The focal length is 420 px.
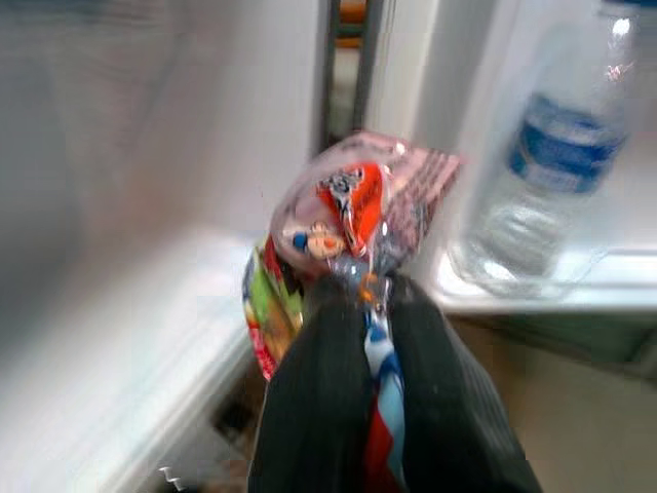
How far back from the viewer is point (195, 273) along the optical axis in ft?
1.00

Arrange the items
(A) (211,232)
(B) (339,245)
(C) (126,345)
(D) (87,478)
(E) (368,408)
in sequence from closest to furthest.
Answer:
(E) (368,408), (B) (339,245), (D) (87,478), (C) (126,345), (A) (211,232)

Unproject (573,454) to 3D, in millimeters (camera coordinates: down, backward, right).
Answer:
(429, -881, 513)

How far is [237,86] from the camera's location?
0.27 meters

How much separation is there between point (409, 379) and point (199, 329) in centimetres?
22.5

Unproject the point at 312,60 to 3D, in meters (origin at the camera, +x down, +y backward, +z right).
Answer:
(-0.107, -0.234, -0.010)

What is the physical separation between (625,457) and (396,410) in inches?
43.76

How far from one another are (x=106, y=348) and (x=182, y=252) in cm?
9.3

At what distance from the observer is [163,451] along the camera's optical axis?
21.0 centimetres

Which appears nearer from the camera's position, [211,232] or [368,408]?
[368,408]

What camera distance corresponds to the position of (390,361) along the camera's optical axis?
0.07 m

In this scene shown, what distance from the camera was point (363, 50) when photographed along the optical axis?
22.2 centimetres

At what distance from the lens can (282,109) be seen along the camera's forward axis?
0.26 meters

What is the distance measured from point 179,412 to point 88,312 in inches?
3.92

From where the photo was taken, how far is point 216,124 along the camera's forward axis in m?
0.29

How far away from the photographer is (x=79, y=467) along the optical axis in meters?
0.20

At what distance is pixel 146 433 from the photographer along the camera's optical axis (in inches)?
8.46

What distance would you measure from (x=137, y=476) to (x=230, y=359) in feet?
0.24

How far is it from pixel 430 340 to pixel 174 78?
278mm

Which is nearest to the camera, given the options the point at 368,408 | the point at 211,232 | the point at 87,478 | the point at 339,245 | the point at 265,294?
the point at 368,408

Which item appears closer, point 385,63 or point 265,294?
point 265,294

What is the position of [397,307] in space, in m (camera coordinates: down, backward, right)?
(0.011, -0.078, 0.012)

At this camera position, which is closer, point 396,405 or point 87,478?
point 396,405
